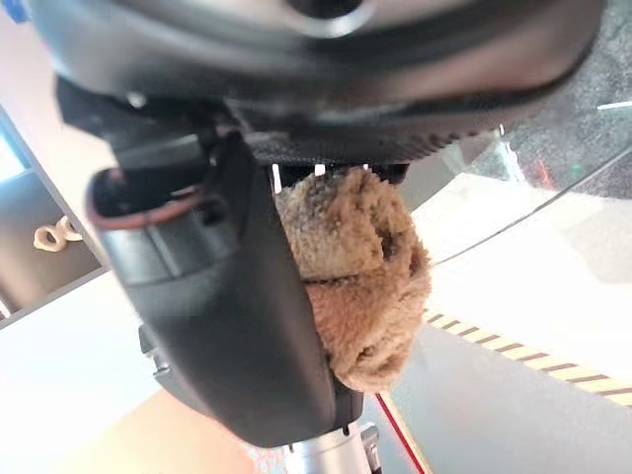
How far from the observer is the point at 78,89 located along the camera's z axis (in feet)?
0.18

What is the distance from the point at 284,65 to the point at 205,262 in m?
0.04

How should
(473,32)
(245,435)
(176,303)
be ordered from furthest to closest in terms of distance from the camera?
(245,435), (176,303), (473,32)

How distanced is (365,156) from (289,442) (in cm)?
11.8

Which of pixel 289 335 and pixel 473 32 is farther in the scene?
pixel 289 335

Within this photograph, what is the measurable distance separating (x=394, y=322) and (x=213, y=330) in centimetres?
6.6

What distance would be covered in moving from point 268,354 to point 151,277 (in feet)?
0.13

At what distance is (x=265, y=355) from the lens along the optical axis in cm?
9.0

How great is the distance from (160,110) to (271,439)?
4.30 inches

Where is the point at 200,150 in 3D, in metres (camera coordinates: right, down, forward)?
(-0.025, -0.021, 0.066)

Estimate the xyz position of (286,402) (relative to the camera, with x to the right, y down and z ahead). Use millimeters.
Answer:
(-9, 51, 98)

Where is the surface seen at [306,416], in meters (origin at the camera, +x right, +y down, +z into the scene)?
(-0.003, 0.062, 0.109)

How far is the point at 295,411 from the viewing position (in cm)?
10.2

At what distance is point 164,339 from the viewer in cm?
7.7

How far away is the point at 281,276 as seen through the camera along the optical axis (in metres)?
0.08

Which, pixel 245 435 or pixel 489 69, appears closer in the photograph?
pixel 489 69

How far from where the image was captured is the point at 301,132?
0.06 m

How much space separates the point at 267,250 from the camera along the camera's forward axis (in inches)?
3.04

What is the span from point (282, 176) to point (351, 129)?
0.187 ft

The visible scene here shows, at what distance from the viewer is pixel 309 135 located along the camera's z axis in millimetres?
65

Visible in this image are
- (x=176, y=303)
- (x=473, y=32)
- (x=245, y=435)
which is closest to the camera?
(x=473, y=32)

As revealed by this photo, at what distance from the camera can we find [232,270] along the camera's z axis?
0.07m

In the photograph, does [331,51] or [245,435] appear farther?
[245,435]
